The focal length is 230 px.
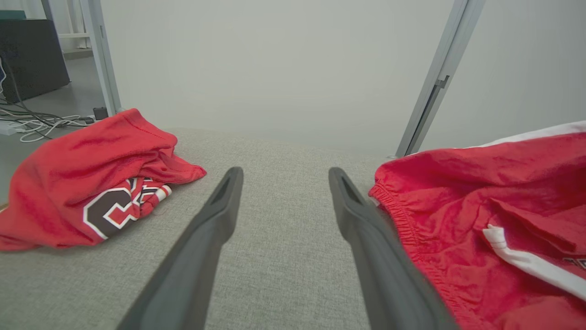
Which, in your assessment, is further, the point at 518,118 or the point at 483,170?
the point at 518,118

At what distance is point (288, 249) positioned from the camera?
217mm

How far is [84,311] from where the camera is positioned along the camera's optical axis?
0.154m

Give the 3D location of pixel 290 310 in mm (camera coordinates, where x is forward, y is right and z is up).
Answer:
(171, -2, -118)

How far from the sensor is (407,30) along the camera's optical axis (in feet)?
1.830

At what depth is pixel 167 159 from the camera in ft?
0.911

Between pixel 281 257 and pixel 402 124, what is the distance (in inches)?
23.94

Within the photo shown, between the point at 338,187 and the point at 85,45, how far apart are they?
3.564m

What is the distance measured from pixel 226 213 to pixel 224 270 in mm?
141

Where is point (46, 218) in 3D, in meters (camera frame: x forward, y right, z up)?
(0.181, -0.211, -0.052)

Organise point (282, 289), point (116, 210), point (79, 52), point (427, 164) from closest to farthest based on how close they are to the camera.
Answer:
point (282, 289)
point (116, 210)
point (427, 164)
point (79, 52)

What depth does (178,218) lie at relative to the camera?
23.7 cm

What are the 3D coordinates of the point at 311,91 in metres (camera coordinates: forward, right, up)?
(0.667, 0.056, 0.199)

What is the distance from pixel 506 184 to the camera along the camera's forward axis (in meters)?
0.230

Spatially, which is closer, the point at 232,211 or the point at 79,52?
the point at 232,211

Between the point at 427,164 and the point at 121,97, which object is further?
the point at 121,97

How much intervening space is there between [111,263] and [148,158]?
0.105m

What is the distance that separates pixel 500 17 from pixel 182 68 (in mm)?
866

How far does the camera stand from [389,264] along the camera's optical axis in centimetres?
6.1

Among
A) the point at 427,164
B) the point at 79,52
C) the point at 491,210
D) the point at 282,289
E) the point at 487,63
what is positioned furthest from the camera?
the point at 79,52

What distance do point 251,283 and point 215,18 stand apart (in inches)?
26.53

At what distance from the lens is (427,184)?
279 millimetres

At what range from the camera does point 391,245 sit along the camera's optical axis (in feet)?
0.215
